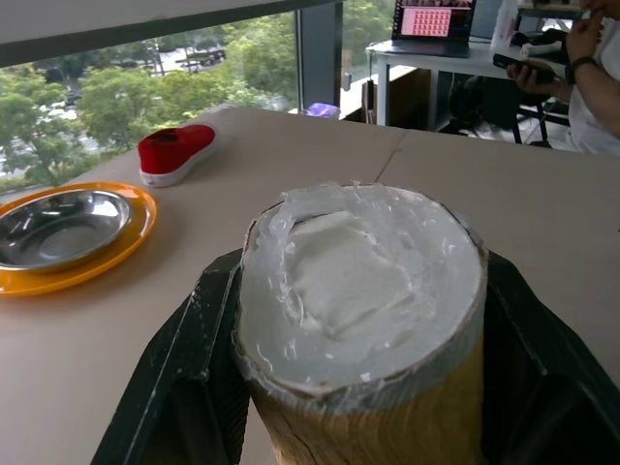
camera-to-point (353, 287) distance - 6.8 cm
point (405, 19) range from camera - 114.4 cm
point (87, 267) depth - 35.7 cm
